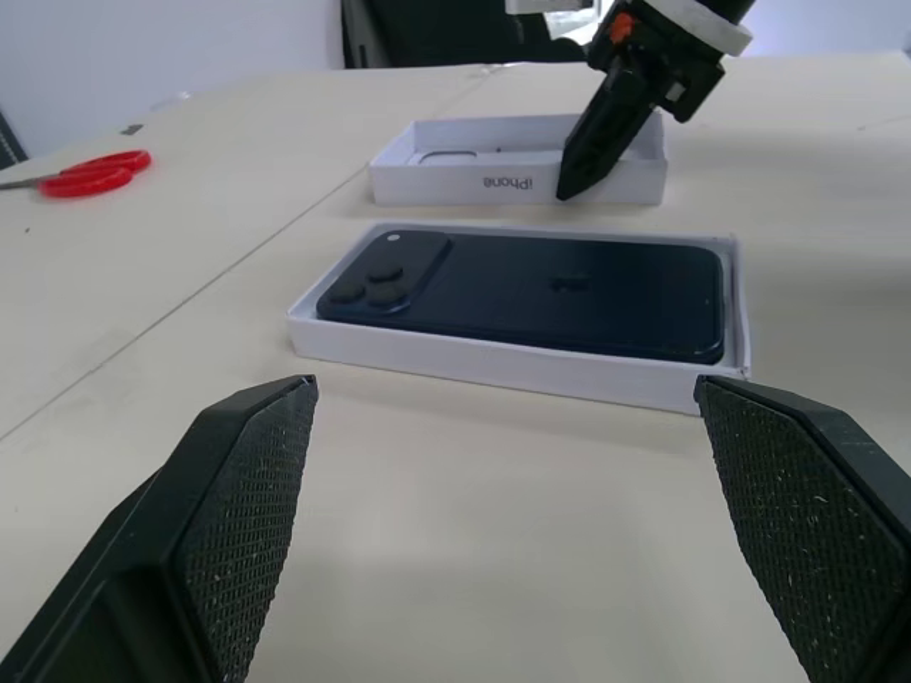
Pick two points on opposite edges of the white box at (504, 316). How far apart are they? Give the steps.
True size ≈ 17.9 cm
Endpoints: (292, 307), (747, 327)
Size in the image = √((747 − 292)² + (327 − 307)²) = 455 px
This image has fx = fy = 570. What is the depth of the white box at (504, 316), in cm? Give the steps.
Distance = focal length × true size ÷ size in the image = 570 × 17.9 ÷ 455 = 22.4 cm
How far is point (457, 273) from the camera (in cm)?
24.5
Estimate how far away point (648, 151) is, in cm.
35.6
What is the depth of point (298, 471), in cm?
9.3
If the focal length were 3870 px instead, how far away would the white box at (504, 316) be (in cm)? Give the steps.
Distance = focal length × true size ÷ size in the image = 3870 × 17.9 ÷ 455 = 152.2 cm
